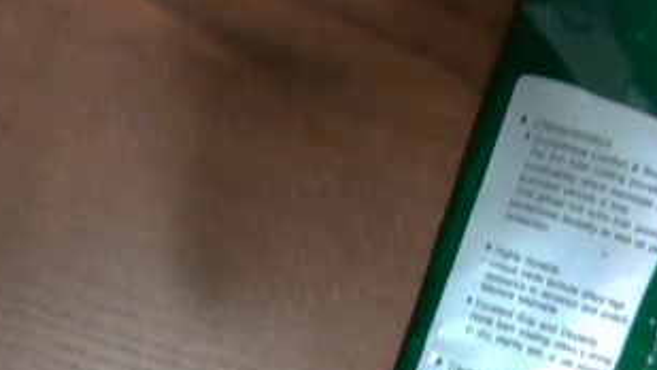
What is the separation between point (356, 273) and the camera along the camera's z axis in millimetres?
195

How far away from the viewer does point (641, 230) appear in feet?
0.61

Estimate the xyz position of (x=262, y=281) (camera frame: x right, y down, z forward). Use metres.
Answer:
(-0.019, 0.027, 0.193)

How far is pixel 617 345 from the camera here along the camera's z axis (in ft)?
0.61

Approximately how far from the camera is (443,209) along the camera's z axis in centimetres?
19.8

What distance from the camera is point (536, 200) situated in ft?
0.61

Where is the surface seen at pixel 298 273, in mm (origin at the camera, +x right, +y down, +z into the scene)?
(-9, 25, 194)

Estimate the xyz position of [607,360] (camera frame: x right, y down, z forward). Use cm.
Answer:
(7.4, 4.7, 18.5)

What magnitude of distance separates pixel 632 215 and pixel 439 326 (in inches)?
2.26

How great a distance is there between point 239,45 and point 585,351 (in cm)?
12.5

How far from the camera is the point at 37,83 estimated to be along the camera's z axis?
18.8cm

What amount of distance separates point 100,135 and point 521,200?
0.377 ft

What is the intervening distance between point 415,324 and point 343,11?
8.9 cm

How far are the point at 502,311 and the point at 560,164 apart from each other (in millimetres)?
41

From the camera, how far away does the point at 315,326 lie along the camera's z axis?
194 millimetres

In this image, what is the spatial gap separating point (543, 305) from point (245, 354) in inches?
3.23

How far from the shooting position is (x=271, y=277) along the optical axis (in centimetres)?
19.3

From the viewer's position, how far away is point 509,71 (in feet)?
0.62
